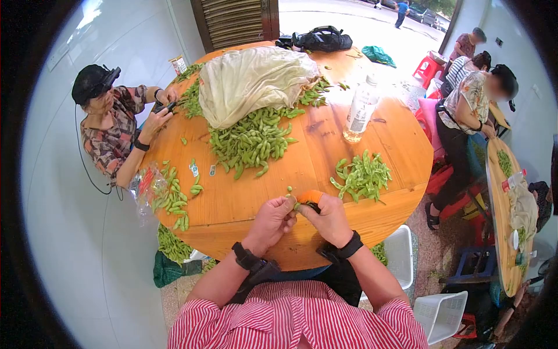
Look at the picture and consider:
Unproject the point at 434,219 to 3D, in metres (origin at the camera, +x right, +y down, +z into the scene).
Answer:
(1.128, 0.356, 1.056)

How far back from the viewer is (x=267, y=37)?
1.71m

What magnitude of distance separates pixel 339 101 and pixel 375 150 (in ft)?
0.74

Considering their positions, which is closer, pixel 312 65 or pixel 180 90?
pixel 312 65

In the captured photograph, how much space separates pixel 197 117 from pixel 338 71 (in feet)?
2.02

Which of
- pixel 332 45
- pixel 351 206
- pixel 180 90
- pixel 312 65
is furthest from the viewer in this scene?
pixel 332 45

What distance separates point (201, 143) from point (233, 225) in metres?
0.28

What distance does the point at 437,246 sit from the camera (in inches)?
40.32

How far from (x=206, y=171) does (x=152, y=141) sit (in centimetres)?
32.0

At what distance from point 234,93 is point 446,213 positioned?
5.213 feet

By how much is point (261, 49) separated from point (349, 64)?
1.511 feet

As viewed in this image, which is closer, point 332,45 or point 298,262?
point 298,262

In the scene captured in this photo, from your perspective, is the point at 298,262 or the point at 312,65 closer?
the point at 298,262

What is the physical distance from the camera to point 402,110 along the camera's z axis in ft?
1.88

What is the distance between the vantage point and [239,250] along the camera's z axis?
31.1 cm

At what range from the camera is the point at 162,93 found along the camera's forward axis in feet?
1.70

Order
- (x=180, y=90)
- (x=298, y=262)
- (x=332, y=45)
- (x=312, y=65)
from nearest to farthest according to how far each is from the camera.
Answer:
(x=298, y=262) → (x=312, y=65) → (x=180, y=90) → (x=332, y=45)

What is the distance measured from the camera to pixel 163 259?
2.583 feet

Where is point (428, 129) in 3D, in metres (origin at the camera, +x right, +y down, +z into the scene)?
(0.967, -0.320, 0.977)

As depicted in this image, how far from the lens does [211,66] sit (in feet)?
1.62

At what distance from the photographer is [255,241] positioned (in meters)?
0.31

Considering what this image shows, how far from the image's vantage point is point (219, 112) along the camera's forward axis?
45.7 centimetres

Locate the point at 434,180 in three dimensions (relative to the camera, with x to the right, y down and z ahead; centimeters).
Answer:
(108.1, 4.3, 105.0)
